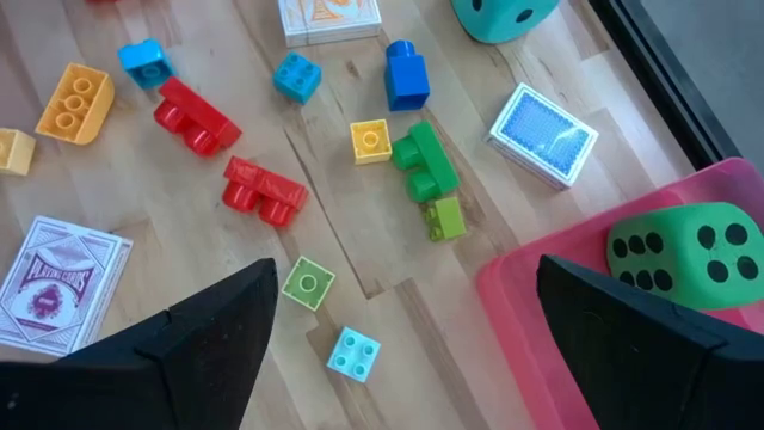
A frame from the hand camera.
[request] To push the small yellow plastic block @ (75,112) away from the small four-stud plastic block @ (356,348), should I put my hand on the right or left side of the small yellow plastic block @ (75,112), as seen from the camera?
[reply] Right.
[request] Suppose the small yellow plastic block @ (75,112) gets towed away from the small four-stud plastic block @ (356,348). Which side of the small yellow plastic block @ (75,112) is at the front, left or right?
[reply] Left.
